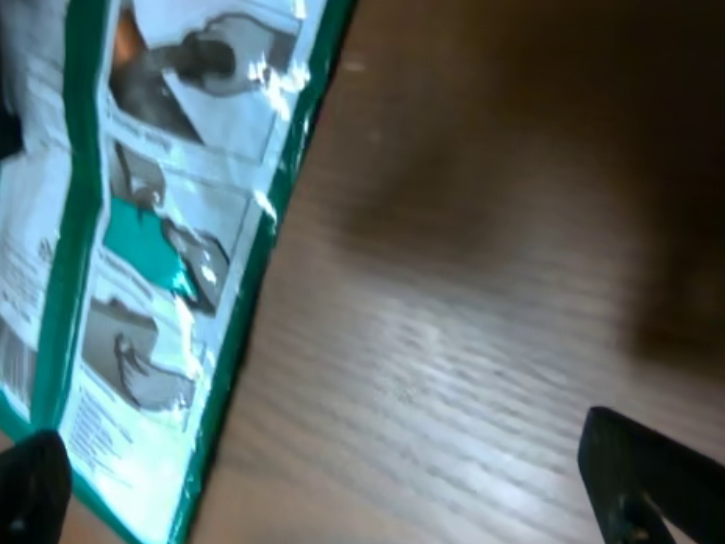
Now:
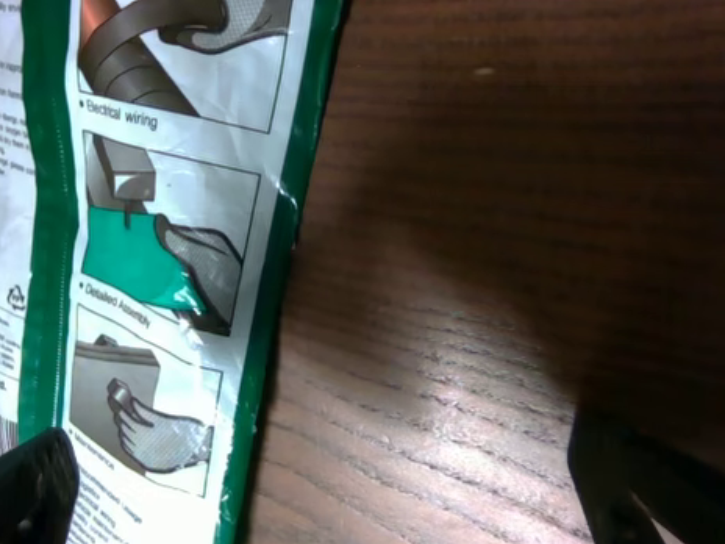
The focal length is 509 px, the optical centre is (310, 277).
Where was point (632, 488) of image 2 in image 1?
on the gripper
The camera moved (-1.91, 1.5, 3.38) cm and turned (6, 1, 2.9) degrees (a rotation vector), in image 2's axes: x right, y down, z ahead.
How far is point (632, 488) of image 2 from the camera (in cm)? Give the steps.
Match in image 1: it moves with the camera, so can't triangulate
Depth ≈ 7.9 cm
